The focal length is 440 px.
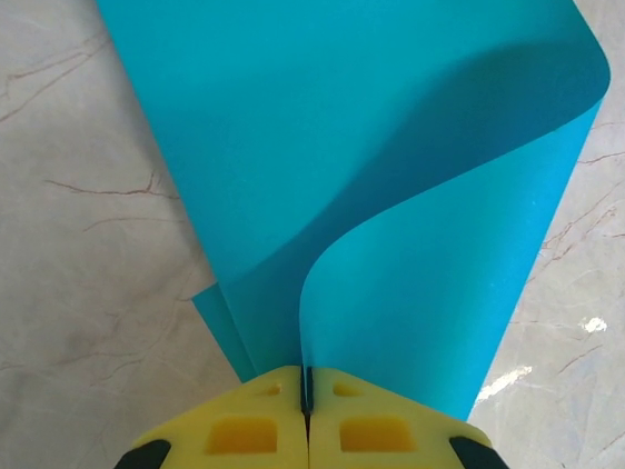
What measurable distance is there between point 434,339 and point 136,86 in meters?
0.08

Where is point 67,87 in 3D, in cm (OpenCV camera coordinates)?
(-4.1, -2.5, 7.1)

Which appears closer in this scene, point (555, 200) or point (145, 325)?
point (145, 325)

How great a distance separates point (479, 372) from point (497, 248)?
3.4 centimetres

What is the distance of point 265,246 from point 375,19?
5.1 centimetres

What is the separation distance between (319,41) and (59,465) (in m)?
0.09

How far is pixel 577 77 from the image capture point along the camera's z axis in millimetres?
111

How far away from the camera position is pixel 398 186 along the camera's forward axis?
95 millimetres

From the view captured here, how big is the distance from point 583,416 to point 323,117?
4.96 inches

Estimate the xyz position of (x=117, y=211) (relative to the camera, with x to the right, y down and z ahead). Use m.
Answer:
(-0.035, -0.004, 0.077)

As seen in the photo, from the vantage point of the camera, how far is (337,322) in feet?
0.31

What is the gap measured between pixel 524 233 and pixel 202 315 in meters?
0.08

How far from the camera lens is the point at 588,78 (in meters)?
0.11

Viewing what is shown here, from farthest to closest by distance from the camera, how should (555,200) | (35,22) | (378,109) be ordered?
(555,200) → (378,109) → (35,22)

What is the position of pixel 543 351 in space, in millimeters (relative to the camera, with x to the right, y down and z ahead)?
(66, 34, 126)

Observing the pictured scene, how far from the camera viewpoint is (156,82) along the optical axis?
0.243 ft

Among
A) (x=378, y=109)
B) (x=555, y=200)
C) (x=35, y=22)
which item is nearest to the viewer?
(x=35, y=22)

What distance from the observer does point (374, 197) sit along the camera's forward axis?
93mm

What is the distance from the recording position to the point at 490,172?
10.5 centimetres

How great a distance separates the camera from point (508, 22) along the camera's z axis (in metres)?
0.10

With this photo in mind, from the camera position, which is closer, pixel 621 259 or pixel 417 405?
pixel 417 405

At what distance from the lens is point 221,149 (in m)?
0.08

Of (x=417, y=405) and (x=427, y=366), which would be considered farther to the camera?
(x=427, y=366)
